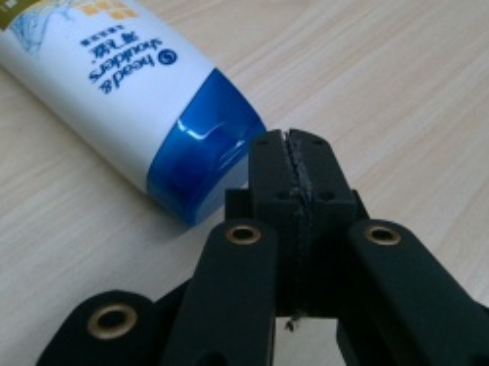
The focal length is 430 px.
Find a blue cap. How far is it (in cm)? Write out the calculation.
Location: (198, 161)
Edges: (169, 208), (245, 101)
Size in the image = sqrt((245 - 169)**2 + (208 - 101)**2) = 131 px
True size ~ 4.5 cm
Depth = focal length * true size / size in the image = 430 * 4.5 / 131 = 14.8 cm
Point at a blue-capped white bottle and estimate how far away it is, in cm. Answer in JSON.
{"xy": [108, 65], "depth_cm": 14.8}
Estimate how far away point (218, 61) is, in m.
0.207
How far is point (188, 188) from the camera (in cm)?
13.8
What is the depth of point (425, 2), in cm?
26.3
